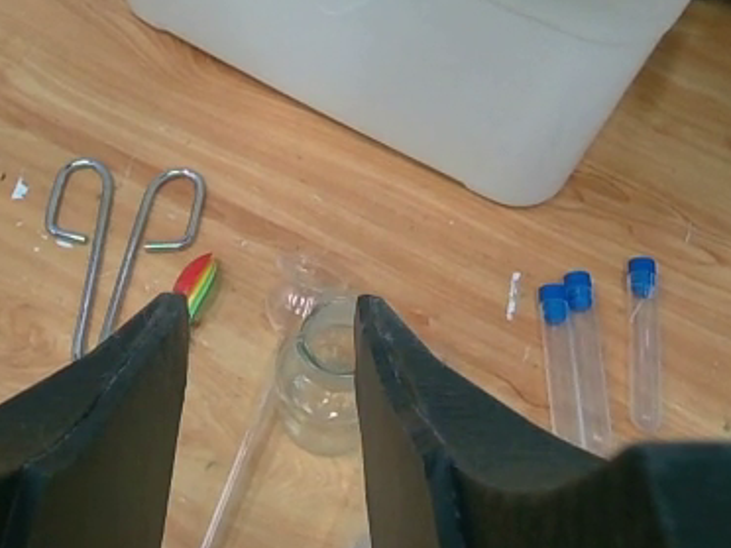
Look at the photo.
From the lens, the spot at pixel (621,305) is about 38.0 centimeters away.
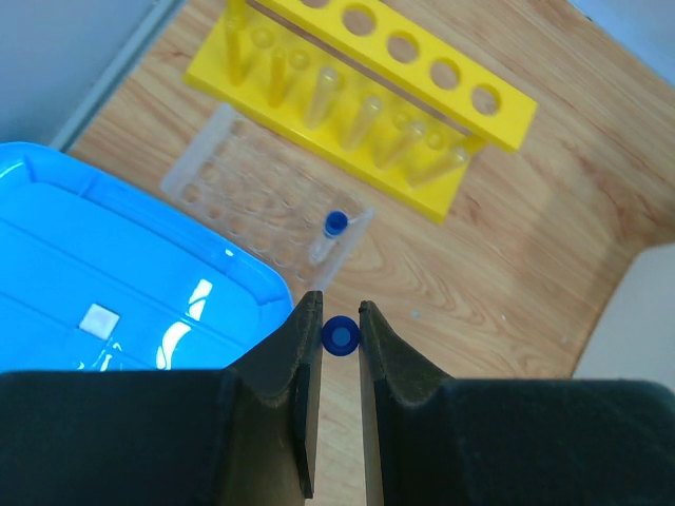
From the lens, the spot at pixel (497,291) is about 35.9 centimeters away.
